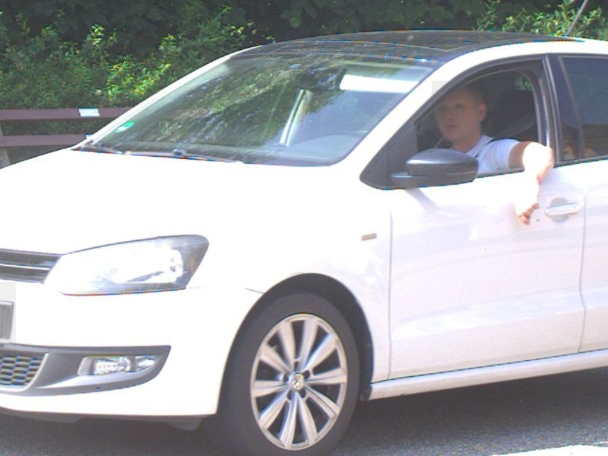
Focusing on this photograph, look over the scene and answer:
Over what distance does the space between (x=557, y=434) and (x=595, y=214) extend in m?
0.84

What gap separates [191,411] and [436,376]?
96cm

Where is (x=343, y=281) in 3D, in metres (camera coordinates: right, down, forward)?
(0.13, 0.17, 7.83)

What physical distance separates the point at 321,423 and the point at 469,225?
2.83 feet

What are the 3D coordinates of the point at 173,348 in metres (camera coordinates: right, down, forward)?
(-0.43, 0.39, 7.74)

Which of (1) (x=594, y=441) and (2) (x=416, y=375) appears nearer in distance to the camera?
(2) (x=416, y=375)

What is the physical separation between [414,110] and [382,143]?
198 millimetres

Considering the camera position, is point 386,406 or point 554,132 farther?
point 554,132

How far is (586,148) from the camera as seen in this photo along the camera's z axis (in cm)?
929

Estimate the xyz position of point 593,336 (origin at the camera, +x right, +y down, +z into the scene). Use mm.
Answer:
(1042, 388, 8693)

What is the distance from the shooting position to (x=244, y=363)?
7.79 m

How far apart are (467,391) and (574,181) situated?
3.62 ft

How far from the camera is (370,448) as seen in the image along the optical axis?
25.9ft

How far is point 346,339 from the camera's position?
776cm

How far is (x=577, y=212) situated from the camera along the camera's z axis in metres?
8.62

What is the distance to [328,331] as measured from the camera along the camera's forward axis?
305 inches

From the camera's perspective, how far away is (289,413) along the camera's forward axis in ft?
25.4

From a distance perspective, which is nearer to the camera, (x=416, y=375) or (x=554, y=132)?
(x=416, y=375)

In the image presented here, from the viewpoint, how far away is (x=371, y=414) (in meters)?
7.84

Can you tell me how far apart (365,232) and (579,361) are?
116 cm

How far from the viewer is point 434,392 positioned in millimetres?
8213
